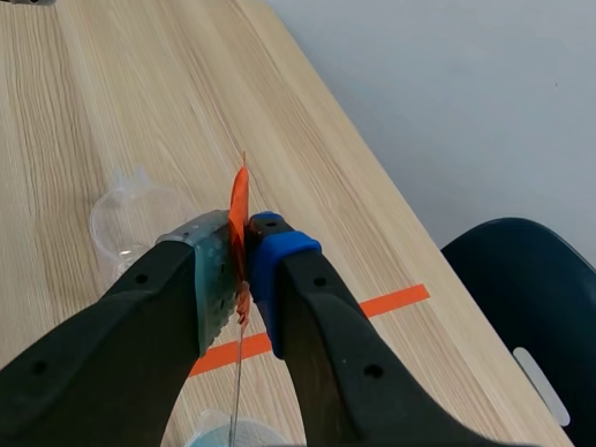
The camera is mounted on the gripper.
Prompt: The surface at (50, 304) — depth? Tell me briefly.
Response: Around 403 millimeters.

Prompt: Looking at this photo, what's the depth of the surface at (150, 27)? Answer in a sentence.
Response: I'd estimate 705 millimeters.

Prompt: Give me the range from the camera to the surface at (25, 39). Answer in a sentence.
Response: It's roughly 595 millimeters from the lens.

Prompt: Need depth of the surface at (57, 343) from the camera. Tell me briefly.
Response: Roughly 66 millimeters.

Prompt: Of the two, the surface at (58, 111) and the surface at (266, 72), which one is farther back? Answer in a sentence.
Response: I'd go with the surface at (266, 72).

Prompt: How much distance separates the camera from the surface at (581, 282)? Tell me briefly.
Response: Estimated at 584 millimeters.

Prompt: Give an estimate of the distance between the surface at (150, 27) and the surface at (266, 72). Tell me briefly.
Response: Somewhere around 197 millimeters.

